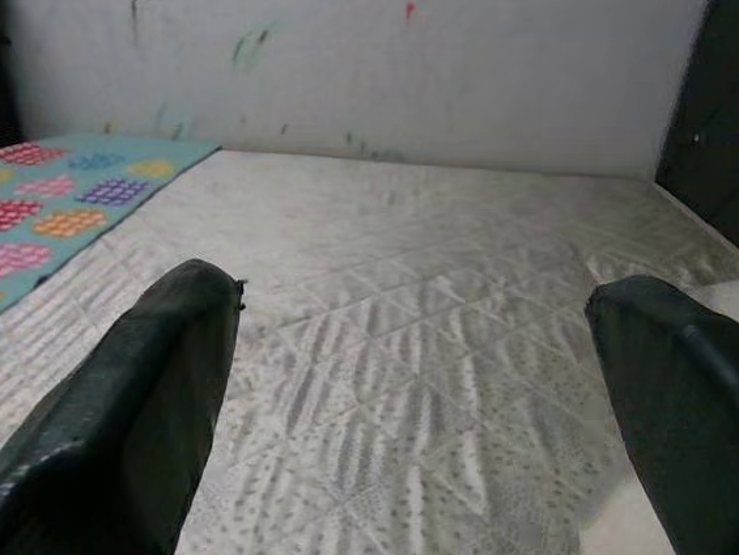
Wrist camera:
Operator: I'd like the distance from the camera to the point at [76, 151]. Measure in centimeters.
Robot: About 138 centimeters.
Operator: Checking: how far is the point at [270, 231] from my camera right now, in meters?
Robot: About 1.03 meters from the camera.
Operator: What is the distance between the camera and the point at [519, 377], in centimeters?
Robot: Depth: 68 centimeters.
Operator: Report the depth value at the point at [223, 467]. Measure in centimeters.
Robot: That's 54 centimeters.
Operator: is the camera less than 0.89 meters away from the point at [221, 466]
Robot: Yes.
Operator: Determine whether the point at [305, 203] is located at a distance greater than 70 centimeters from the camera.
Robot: Yes.
